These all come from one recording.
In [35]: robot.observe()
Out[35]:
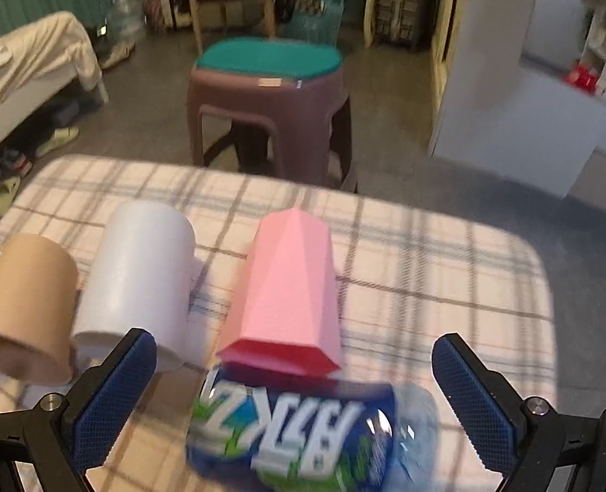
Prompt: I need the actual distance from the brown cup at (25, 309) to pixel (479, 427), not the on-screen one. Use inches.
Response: Straight line: 9.1 inches.

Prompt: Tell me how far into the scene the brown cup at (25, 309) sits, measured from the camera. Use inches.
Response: 5.8 inches.

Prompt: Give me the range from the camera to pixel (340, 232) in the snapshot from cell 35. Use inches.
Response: I'd say 10.5 inches.

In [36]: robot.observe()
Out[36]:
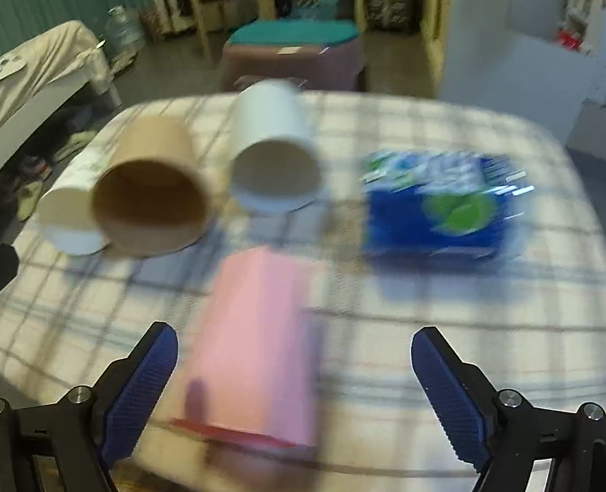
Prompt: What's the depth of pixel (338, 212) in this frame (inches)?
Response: Depth: 10.0 inches.

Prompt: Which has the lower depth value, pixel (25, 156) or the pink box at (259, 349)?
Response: Going with the pink box at (259, 349).

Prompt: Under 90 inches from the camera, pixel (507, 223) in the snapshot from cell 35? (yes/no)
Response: Yes

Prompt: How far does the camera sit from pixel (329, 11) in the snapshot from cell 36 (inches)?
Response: 60.9 inches or so.

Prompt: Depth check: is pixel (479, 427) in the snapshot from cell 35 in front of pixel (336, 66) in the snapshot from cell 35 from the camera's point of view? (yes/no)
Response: Yes

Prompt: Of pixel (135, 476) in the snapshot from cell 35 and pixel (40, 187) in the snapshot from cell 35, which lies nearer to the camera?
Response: Going with pixel (135, 476) in the snapshot from cell 35.

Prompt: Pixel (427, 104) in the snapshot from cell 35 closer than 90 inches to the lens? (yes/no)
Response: Yes

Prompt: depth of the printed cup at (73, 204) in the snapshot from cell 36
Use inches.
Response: It's roughly 8.5 inches from the lens.

